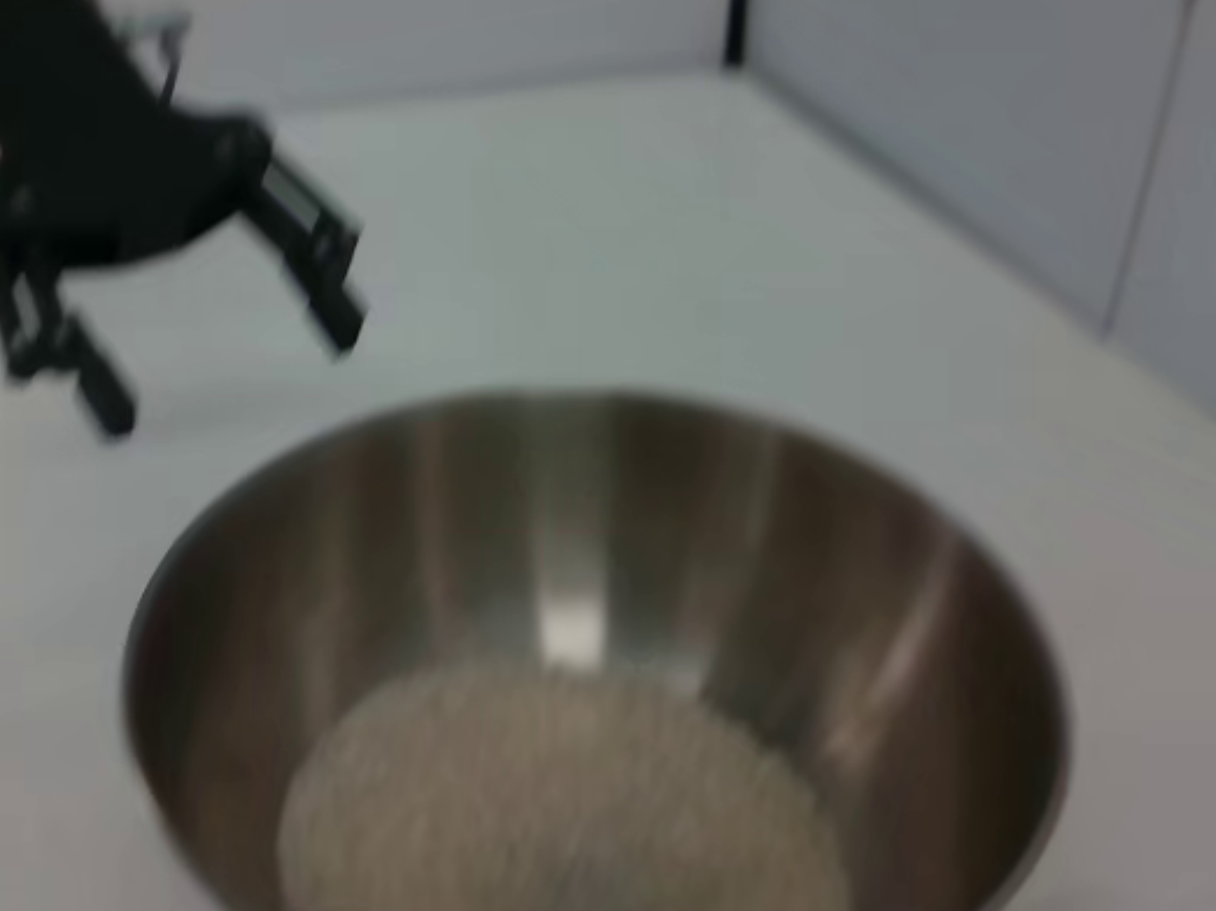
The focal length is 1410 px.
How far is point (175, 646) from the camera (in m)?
0.361
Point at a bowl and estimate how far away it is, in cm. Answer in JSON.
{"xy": [711, 553], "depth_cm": 42.1}
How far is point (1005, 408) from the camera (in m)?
0.571
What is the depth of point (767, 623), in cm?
40.9
